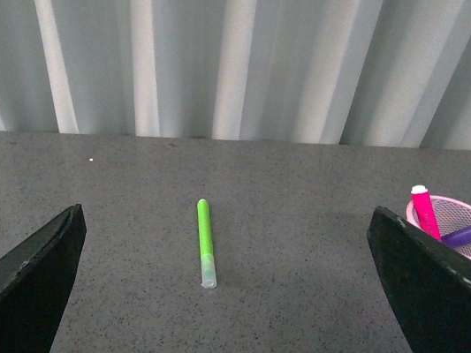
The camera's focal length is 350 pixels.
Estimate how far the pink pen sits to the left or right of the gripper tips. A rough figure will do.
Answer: right 24 centimeters
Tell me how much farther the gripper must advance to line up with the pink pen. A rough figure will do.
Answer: ~22 centimeters
